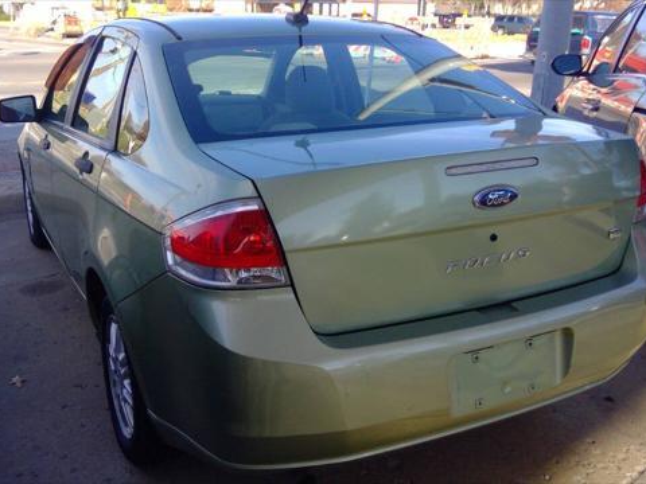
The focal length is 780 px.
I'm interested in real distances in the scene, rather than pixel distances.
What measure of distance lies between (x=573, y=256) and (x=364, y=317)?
0.83 metres

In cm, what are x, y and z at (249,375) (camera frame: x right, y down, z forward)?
(-20, 37, 213)

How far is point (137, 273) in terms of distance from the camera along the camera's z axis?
2496 mm

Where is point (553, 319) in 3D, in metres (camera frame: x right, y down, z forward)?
(0.73, 0.25, 2.50)

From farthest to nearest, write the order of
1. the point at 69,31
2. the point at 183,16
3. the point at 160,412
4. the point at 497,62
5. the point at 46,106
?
the point at 69,31, the point at 497,62, the point at 46,106, the point at 183,16, the point at 160,412

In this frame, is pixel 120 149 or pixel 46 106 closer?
pixel 120 149

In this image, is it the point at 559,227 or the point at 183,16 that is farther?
the point at 183,16

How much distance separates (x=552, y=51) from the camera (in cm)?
744

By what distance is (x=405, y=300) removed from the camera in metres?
2.35

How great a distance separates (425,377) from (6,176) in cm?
628

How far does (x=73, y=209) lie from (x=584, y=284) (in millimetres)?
2184

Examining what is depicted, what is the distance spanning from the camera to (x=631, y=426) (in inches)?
131

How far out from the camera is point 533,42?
28247mm

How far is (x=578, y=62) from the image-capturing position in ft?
17.3

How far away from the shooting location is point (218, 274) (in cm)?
220

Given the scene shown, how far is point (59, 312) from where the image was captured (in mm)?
4504

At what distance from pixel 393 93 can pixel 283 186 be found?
1.17 metres

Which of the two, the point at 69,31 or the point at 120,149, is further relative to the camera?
the point at 69,31

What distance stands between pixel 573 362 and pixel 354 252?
2.85 ft

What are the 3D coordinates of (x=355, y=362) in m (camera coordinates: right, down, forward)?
(0.09, 0.34, 2.19)

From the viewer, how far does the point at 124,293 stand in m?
2.61

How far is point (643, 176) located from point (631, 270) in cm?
36

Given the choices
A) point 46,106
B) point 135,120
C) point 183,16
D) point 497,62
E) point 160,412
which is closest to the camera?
point 160,412
